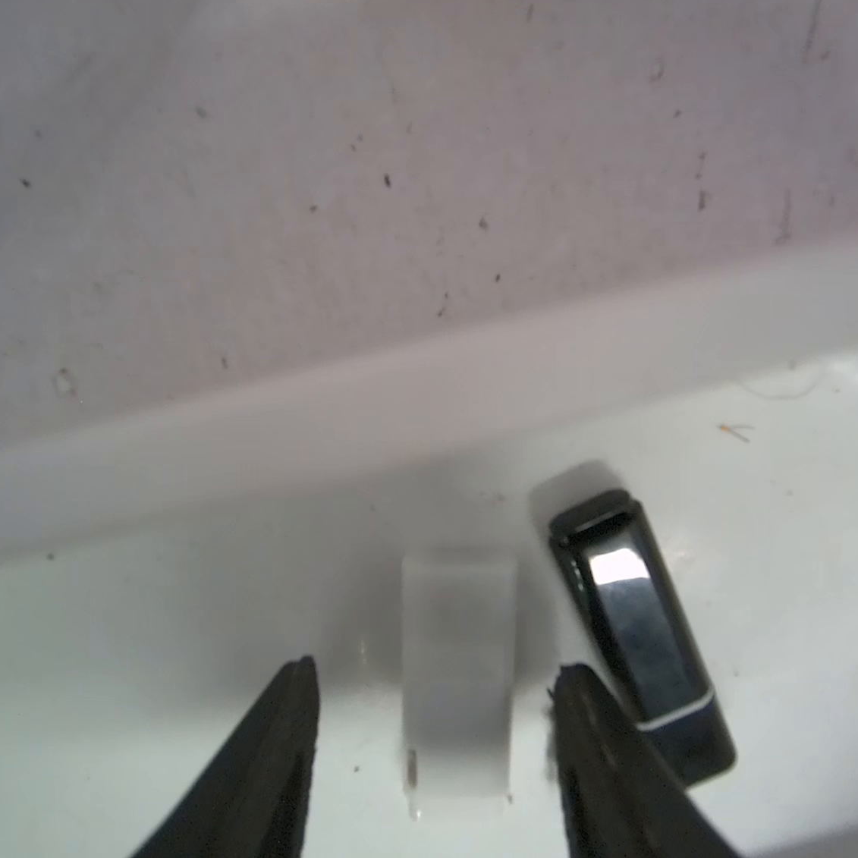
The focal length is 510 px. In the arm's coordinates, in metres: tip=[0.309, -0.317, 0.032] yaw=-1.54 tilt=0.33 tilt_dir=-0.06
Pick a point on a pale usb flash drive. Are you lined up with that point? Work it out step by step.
Pale usb flash drive: at (458, 657)
Spot straight below the gripper: (446, 687)
Error right in the image ≈ 0.002 m
Error up in the image ≈ 0.006 m
Image right, in the arm's axes = (cos(yaw), sin(yaw)) = (cos(-1.54), sin(-1.54)) = (0.031, -1.000)
Image up, in the arm's axes = (-sin(yaw), cos(yaw)) = (1.000, 0.031)
Move = error right × image right + error up × image up = 0.002 × (0.031, -1.000) + 0.006 × (1.000, 0.031) = (0.006, -0.002) m
Goal = tip + move = (0.309, -0.317) + (0.006, -0.002) = (0.315, -0.319) m
Length of the move = √(0.006² + (-0.002)²) = 0.006 m
Lined up (within 0.02 m)? 0.006 < 0.02, so yes
